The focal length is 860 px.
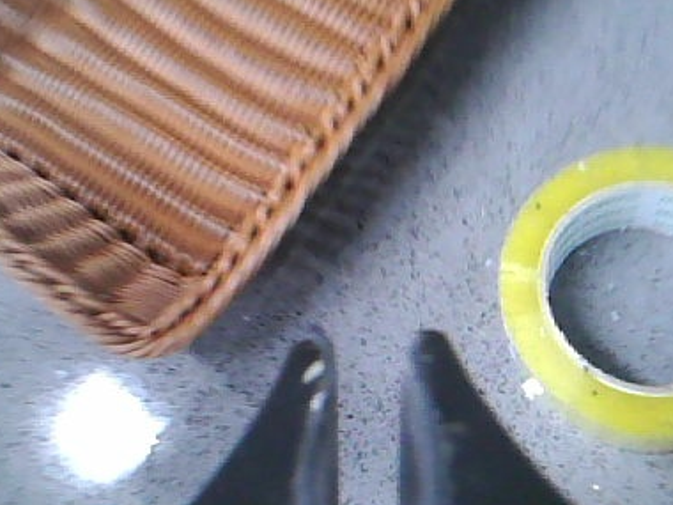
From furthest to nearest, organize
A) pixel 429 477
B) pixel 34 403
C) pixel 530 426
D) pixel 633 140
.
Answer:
1. pixel 34 403
2. pixel 633 140
3. pixel 530 426
4. pixel 429 477

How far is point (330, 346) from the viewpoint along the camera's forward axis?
40.1 cm

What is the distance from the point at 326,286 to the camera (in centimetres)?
41.0

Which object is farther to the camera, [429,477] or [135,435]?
[135,435]

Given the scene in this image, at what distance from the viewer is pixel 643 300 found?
14.87 inches

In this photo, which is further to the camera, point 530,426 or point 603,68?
point 603,68

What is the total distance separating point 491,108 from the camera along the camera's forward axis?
41.9cm

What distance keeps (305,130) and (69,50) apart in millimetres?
150

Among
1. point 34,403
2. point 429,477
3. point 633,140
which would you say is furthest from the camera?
point 34,403

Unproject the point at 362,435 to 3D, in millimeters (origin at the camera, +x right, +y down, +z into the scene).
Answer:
(3, 19, 93)

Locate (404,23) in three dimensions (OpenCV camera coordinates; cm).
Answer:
(3.0, -9.9, 36.7)

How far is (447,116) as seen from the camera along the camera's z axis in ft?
1.388

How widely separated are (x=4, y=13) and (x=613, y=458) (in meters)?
0.373

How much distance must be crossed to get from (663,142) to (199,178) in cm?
22.1

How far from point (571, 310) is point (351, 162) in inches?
4.96

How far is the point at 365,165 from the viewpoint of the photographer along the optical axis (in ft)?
1.393

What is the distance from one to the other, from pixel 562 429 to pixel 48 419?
235mm

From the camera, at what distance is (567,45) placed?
420 millimetres

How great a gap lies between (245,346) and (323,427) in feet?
1.048

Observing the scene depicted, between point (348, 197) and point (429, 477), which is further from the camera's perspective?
point (348, 197)

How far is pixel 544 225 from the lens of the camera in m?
0.351

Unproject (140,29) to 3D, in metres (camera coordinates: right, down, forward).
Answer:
(-0.107, -0.122, 0.468)

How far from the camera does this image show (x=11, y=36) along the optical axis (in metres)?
0.468
